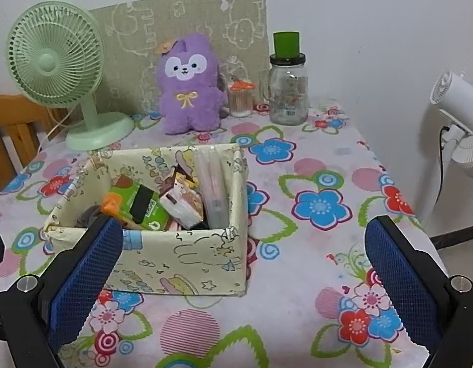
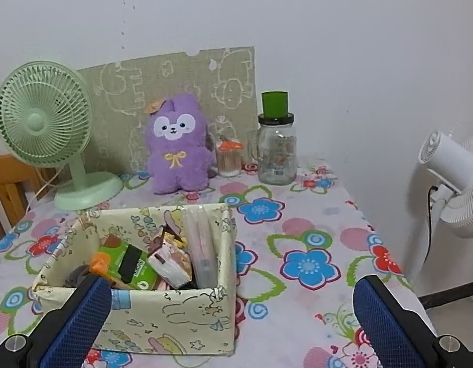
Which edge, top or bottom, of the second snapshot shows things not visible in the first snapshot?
Top.
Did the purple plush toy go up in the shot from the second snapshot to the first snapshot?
Yes.
